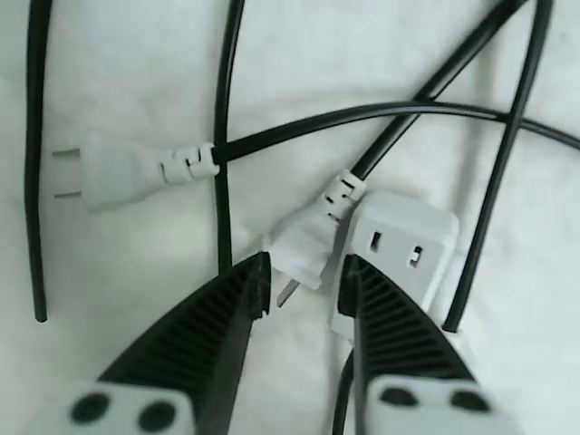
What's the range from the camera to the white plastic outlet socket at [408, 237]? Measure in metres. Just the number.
0.126

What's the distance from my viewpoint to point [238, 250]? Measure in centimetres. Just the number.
14.1

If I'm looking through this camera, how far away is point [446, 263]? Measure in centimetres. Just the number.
12.8

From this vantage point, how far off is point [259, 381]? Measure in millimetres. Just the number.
167

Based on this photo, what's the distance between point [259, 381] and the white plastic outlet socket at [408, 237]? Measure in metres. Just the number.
0.089

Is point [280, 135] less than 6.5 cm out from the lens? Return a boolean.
False

